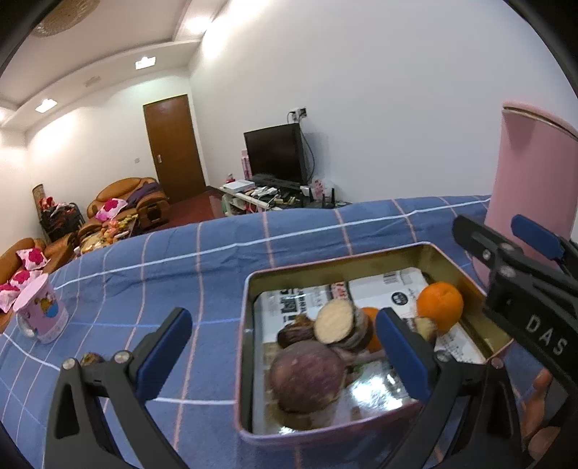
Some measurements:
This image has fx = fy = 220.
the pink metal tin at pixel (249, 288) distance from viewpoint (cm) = 20
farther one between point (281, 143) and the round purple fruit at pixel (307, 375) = point (281, 143)
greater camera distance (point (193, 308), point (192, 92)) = point (192, 92)
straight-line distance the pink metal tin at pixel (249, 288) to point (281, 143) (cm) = 149
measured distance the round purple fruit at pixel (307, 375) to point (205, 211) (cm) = 325
